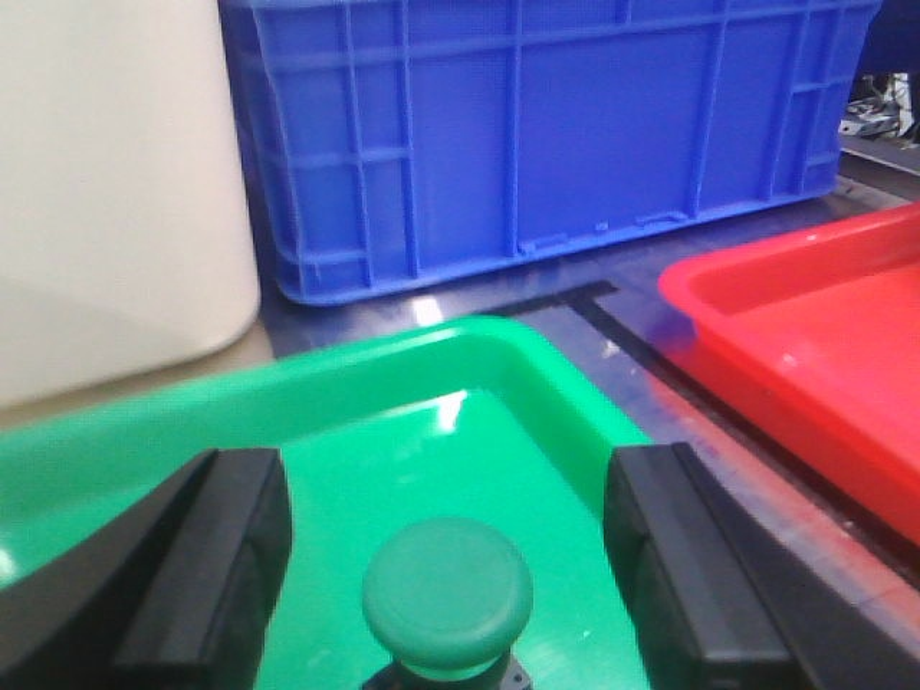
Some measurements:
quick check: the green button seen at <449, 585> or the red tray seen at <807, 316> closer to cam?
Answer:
The green button
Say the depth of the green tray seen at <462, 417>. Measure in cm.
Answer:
32.4 centimeters
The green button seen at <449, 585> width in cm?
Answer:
3.6 centimeters
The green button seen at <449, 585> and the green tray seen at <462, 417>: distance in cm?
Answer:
16.7 centimeters
